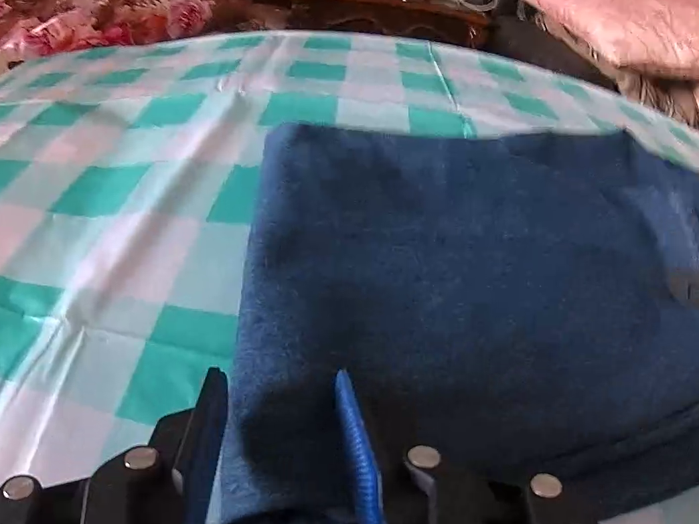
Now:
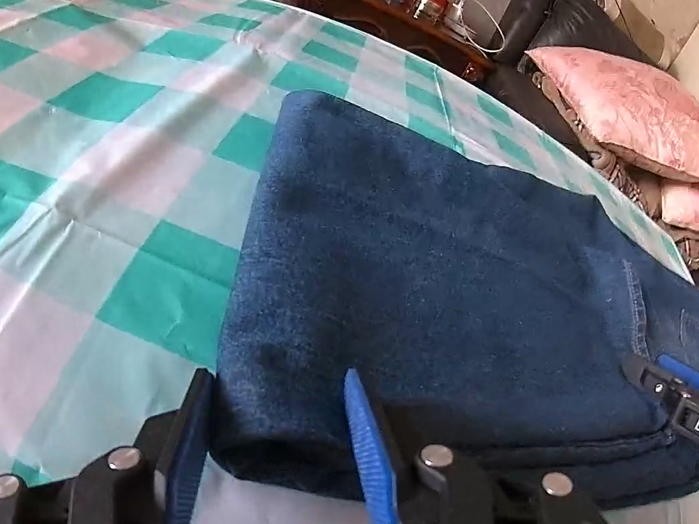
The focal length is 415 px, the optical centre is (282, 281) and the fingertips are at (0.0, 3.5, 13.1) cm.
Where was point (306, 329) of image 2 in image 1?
[306, 388]
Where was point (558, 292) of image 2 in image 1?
[601, 253]
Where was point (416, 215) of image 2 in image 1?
[420, 223]
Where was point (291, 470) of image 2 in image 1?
out of view
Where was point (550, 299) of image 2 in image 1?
[592, 265]
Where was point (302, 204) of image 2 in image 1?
[291, 253]
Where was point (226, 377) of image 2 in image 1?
[231, 453]
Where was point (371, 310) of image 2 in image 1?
[380, 348]
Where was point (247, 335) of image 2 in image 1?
[248, 411]
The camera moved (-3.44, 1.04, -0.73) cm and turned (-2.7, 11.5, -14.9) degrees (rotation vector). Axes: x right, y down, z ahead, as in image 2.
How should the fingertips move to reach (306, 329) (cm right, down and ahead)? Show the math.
Same point in image 1: (306, 388)
Lens distortion: small
With the camera's turn undone = (306, 388) rotated by (2.7, -11.5, 14.9) degrees = (197, 361)
Parallax in x = 197 - 306 = -109 px
Pixels from centre = 197 - 282 = -85 px
Depth = (focal length · move right - pixels from centre · move ahead) / parallax = (415 · (-3.44) - (-85) · (-0.73)) / (-109) = (-1427.6 - 62.05) / (-109) = -1489.65 / (-109) = 13.7 cm
Right of the camera = (x - centre x) · depth / focal length = (306 - 282) · 13.7 / 415 = 0.8 cm
Down from the camera = (y - centre y) · depth / focal length = (329 - 281) · 13.7 / 415 = 1.6 cm
From the fingertips = (right, down, depth) - fingertips = (0.8, 1.6, 13.7) - (0.0, 3.5, 13.1) = (0.8, -1.9, 0.6) cm
Between the fingers? maybe
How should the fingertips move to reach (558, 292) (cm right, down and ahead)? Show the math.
Same point in image 1: (601, 253)
Lens distortion: too large to triangulate
Depth by eye ≈ 21.1 cm
Right of the camera ≈ 16.8 cm
Down from the camera ≈ 0.7 cm
From the fingertips = (right, down, depth) - fingertips = (16.8, 0.7, 21.1) - (0.0, 3.5, 13.1) = (16.8, -2.8, 8.0) cm
Between the fingers? no
